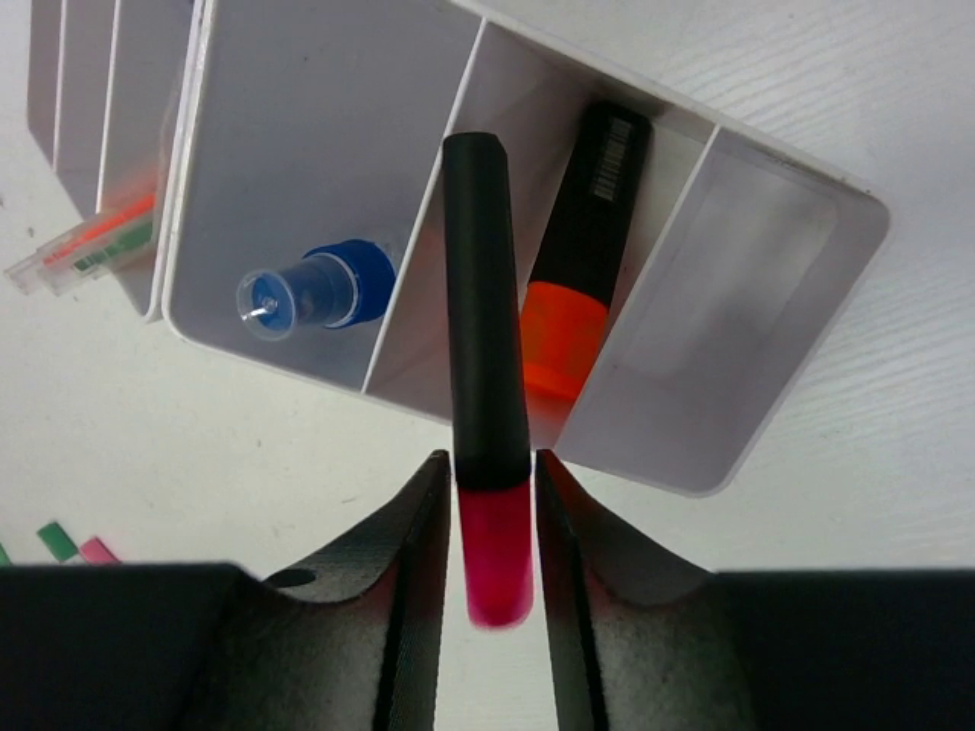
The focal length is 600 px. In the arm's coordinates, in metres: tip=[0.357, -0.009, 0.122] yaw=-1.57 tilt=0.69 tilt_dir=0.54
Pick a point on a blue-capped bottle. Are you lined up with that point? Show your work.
Blue-capped bottle: at (328, 285)
Going straight down, the gripper lands at: (535, 407)
Gap right in the image ~ -0.040 m
Gap up in the image ~ 0.038 m
Image right, in the arm's axes = (cos(yaw), sin(yaw)) = (cos(-1.57), sin(-1.57)) = (0.001, -1.000)
Image up, in the arm's axes = (-sin(yaw), cos(yaw)) = (1.000, 0.001)
Move = gap right * image right + gap up * image up = -0.040 * (0.001, -1.000) + 0.038 * (1.000, 0.001) = (0.038, 0.040) m
Target = tip + move = (0.357, -0.009) + (0.038, 0.040) = (0.395, 0.031) m
Distance to move = sqrt(0.038**2 + 0.040**2) = 0.055 m
Lined up (within 0.02 m)? 0.055 >= 0.02, so no
